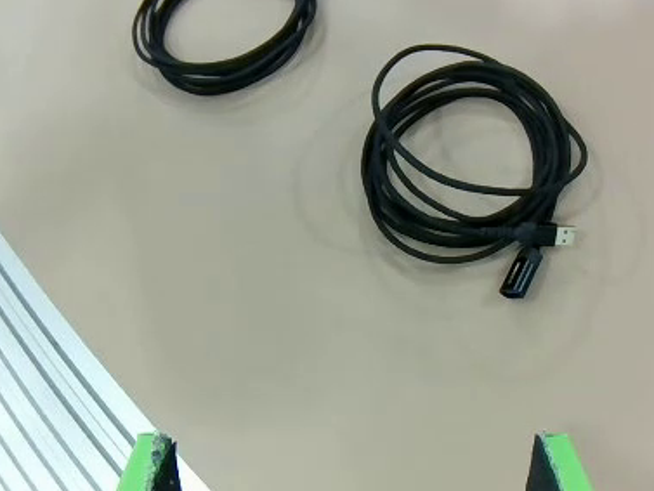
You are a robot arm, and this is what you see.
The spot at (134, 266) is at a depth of 17.1 in.
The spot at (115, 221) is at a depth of 17.8 in.
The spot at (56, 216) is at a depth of 18.4 in.
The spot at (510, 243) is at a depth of 14.5 in.
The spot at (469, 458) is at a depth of 13.4 in.
